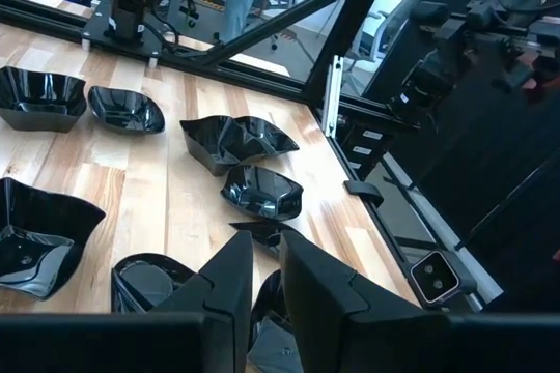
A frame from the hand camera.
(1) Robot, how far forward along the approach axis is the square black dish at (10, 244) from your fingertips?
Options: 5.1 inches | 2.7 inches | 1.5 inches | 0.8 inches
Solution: 5.1 inches
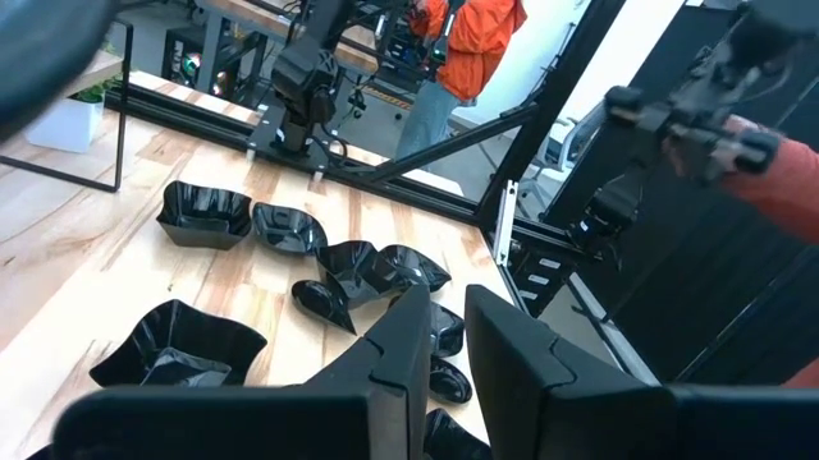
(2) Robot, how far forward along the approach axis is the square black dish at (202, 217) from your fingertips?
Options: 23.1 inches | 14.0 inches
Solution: 14.0 inches
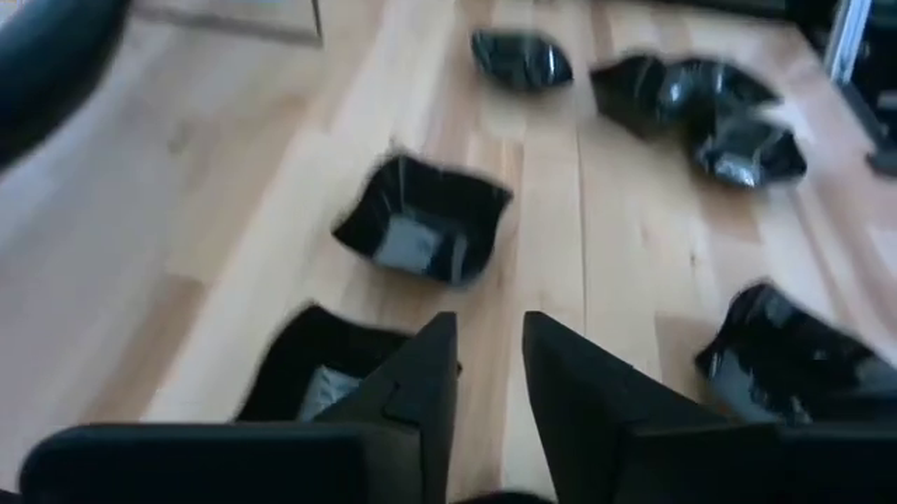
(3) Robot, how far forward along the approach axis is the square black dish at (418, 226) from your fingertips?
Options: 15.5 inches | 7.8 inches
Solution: 7.8 inches
